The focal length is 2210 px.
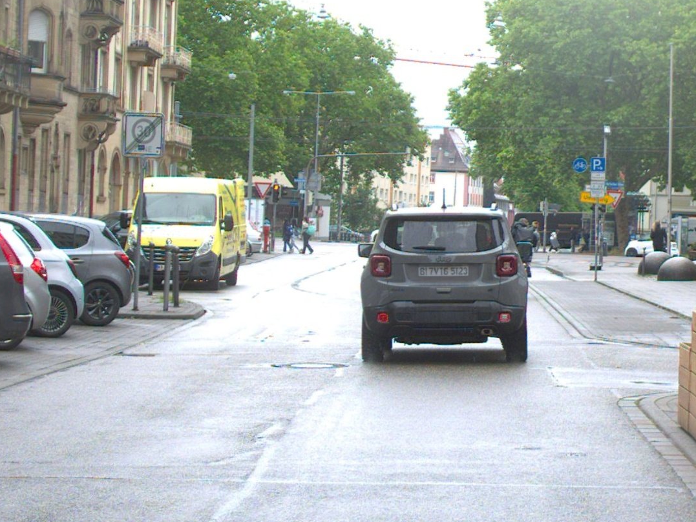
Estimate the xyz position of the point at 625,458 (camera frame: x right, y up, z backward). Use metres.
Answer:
(1.85, -1.31, -14.74)

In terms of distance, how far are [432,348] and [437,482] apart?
10.0 metres

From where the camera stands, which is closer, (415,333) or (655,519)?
(655,519)

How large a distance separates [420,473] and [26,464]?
8.09ft

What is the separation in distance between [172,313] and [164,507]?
21035 millimetres

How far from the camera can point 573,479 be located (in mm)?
13402

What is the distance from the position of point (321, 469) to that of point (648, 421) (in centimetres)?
425

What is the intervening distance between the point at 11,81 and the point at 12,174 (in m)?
5.82

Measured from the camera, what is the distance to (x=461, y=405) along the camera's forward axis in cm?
1840

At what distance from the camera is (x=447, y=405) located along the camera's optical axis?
18517 mm

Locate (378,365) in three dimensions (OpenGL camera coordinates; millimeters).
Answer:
(311, -1083, -22960)

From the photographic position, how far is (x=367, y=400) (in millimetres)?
18732

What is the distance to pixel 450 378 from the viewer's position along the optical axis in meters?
21.3

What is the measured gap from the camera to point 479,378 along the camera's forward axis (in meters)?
21.2

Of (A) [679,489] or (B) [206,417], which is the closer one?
(A) [679,489]

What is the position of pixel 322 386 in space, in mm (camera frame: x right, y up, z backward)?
(-237, -1136, -20219)

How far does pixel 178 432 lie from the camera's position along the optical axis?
1605 centimetres

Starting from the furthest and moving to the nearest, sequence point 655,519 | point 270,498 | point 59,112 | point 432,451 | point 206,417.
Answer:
point 59,112, point 206,417, point 432,451, point 270,498, point 655,519

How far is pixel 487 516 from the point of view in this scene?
11744 mm

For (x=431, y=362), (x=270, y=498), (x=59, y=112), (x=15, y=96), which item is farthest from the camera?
(x=59, y=112)

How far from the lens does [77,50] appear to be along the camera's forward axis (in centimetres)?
7202

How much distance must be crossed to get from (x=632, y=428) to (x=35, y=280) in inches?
302

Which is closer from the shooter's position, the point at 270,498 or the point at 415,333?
the point at 270,498
